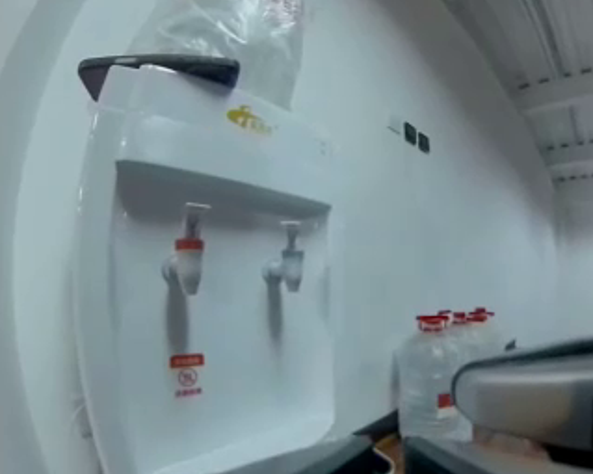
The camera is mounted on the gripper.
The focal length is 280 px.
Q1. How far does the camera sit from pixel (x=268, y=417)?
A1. 0.293 m

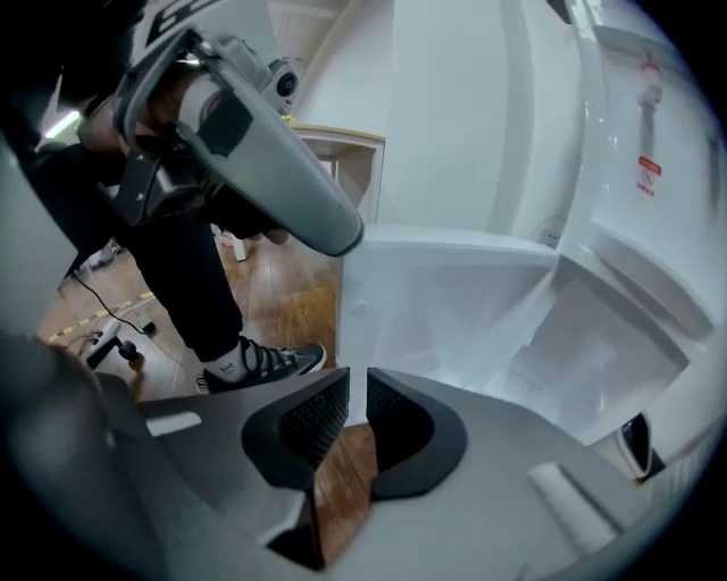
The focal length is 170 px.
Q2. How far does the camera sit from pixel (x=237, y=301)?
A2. 0.574 m

